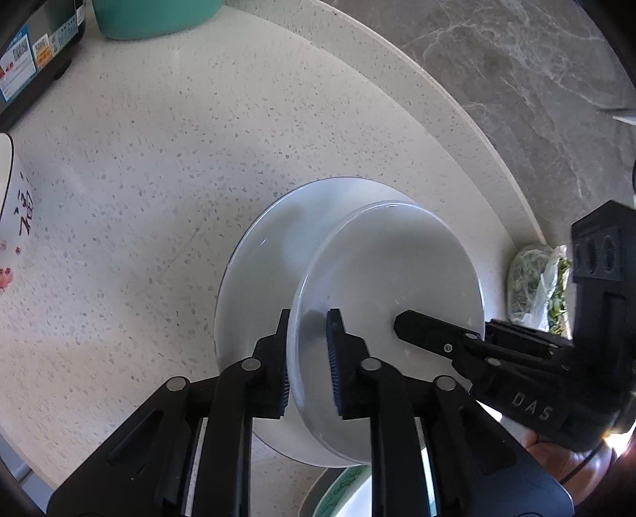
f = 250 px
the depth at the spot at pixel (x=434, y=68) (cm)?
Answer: 19.4 cm, roughly.
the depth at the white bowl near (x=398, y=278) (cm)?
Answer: 15.4 cm, roughly.
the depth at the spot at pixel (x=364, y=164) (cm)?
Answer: 18.9 cm, roughly.
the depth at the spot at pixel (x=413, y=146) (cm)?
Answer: 22.6 cm, roughly.
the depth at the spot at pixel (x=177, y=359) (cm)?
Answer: 11.1 cm, roughly.
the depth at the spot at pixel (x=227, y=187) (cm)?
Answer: 13.9 cm, roughly.
